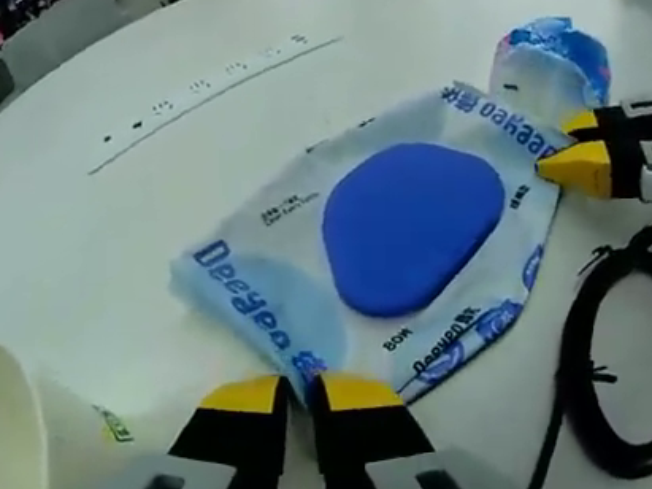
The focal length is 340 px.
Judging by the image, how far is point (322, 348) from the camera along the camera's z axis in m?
0.132

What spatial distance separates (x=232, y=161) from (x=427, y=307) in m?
0.158

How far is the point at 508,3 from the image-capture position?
1.306ft

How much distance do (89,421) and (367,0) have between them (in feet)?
1.869

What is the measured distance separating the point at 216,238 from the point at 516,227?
15.1 centimetres

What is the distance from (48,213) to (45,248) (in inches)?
1.70

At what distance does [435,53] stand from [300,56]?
0.138 meters

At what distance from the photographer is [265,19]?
390mm

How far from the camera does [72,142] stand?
11.04 inches

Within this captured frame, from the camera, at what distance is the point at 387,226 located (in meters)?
0.156

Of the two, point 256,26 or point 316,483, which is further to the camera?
point 256,26

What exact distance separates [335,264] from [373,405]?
0.241 feet

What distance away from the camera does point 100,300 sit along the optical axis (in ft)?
0.548

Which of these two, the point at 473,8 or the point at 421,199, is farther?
the point at 473,8

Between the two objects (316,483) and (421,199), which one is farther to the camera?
(421,199)

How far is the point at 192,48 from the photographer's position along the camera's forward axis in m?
0.367

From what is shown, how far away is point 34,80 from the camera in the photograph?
38.32 inches

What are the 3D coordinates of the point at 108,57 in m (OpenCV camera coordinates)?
(-0.388, -0.329, 0.440)

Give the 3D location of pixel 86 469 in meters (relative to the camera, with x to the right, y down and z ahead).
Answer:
(-0.120, 0.120, 0.111)

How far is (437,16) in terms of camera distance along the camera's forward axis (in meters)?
0.350

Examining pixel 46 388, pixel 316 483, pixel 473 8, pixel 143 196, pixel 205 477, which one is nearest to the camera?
pixel 205 477

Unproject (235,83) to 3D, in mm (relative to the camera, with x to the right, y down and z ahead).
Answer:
(-85, -152, 284)

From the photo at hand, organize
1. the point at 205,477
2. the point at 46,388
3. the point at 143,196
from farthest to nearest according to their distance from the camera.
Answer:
1. the point at 143,196
2. the point at 46,388
3. the point at 205,477
